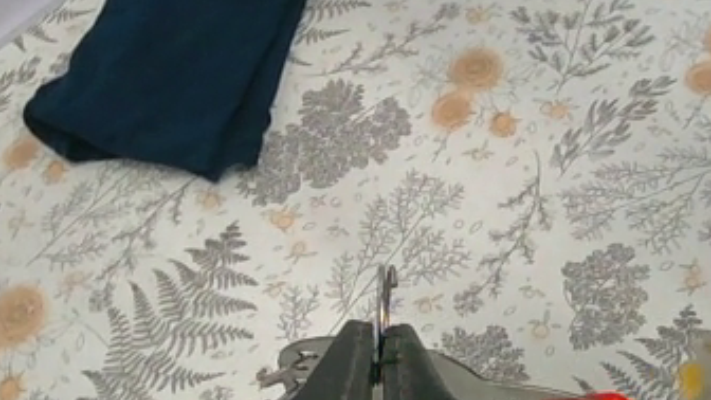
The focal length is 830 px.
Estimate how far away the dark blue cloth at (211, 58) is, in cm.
66.0
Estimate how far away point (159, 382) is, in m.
0.517
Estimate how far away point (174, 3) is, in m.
0.640
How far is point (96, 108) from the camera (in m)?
0.596
